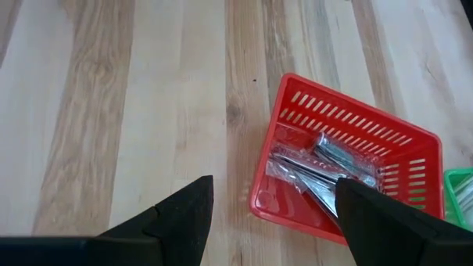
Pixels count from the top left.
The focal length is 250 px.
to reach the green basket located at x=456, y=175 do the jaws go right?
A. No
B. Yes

B

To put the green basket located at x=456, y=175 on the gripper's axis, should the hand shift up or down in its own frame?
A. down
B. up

A

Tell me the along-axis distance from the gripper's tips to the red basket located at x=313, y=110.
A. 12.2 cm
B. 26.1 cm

A

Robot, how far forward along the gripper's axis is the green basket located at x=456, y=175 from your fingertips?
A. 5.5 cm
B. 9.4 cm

B

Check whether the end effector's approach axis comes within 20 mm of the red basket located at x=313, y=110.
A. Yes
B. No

B

